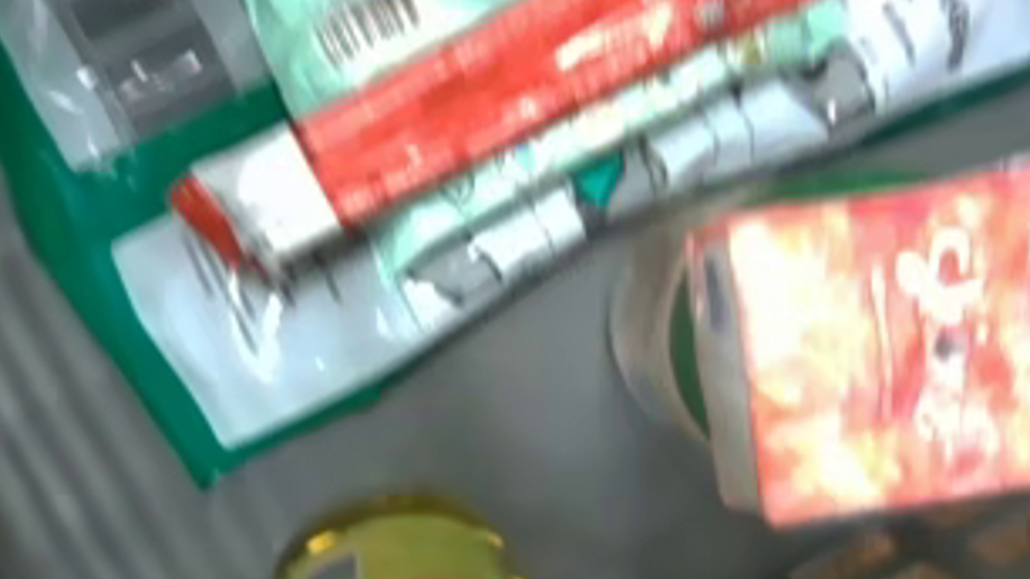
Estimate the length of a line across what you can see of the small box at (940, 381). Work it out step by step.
True span ≈ 5.3 cm
Edge pixels: (912, 185), (957, 498)
Span in the image = √((957 - 912)² + (498 - 185)²) = 316 px
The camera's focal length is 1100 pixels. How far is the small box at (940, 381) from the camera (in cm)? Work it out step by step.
Distance = focal length · true span / span in the image = 1100 · 5.3 / 316 = 18.4 cm
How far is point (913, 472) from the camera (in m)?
0.182
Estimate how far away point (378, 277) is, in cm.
27.2
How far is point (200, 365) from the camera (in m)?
0.279
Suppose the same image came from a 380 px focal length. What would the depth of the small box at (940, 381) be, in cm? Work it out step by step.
Distance = focal length · true span / span in the image = 380 · 5.3 / 316 = 6.4 cm
